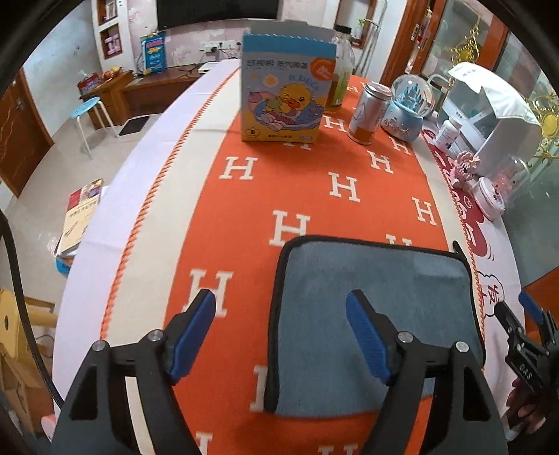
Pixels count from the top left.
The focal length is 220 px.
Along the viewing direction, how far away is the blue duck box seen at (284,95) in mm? 248 mm.
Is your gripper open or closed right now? My gripper is open.
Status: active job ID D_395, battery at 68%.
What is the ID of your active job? It is D_395.
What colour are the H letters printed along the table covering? The H letters are white.
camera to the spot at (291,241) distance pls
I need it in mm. 228 mm.
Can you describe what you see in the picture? I see a table with an orange and cream covering patterned with letters, a grey cloth with a dark edge laid flat on it, a box with a cartoon duck and various containers at the far end, and gripper jaws in the foreground.
